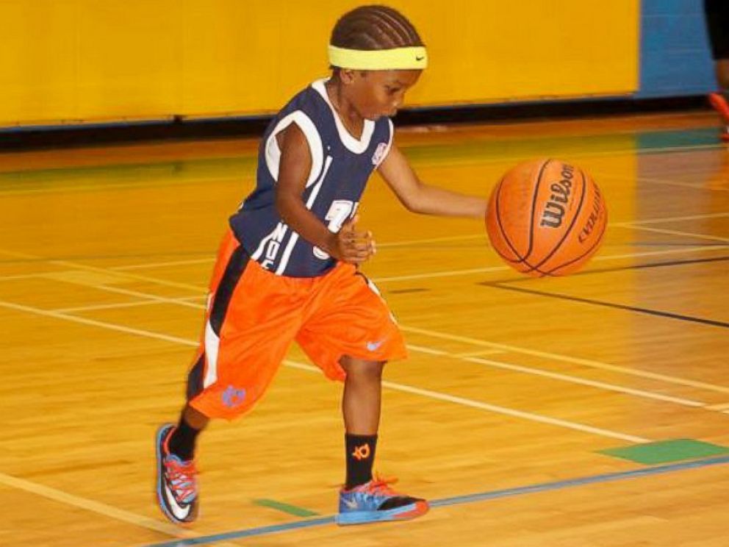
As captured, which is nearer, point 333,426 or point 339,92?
point 339,92

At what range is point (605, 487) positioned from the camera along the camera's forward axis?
9.57 metres

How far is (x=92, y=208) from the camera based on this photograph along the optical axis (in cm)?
2042

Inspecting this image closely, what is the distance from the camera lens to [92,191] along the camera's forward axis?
71.1ft

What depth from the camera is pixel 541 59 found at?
2960 centimetres

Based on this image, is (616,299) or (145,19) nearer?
(616,299)

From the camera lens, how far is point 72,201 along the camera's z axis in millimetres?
20813

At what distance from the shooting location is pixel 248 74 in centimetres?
2694

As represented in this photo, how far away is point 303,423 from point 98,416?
0.67 meters

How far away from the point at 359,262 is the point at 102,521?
1214 millimetres

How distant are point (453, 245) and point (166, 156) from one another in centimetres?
720

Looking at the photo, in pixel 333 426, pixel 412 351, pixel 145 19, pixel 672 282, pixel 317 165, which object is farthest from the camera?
pixel 145 19

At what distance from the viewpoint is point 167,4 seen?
1030 inches

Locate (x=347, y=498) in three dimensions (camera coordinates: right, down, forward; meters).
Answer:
(-0.04, 0.57, 9.02)

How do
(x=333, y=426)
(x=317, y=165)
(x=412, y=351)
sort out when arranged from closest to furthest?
(x=317, y=165) < (x=333, y=426) < (x=412, y=351)

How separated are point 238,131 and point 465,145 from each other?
1961mm

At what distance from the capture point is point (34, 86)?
25.2m

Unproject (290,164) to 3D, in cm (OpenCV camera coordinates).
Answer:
(-18, -27, 861)

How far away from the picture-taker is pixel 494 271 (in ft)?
54.7

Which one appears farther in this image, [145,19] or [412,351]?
[145,19]

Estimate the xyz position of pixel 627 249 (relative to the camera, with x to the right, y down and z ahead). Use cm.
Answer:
(133, -12, 1784)

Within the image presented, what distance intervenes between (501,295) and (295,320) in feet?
22.0

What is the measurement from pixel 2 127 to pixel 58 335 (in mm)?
11492
